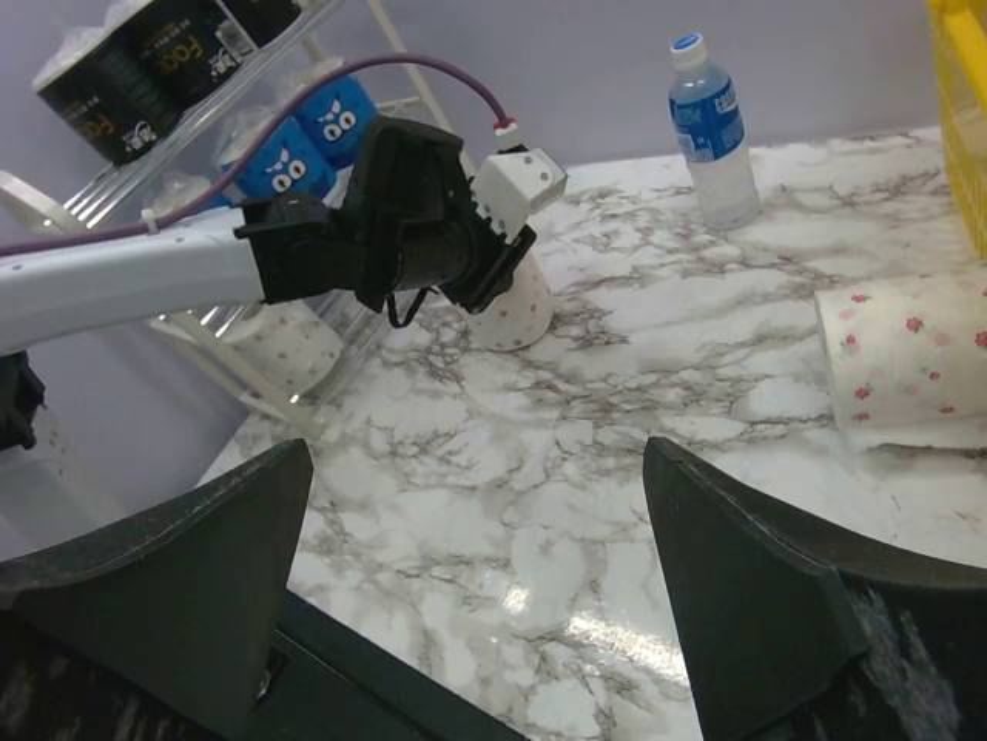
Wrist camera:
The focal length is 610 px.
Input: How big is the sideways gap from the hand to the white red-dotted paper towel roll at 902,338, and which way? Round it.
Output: right 0.28 m
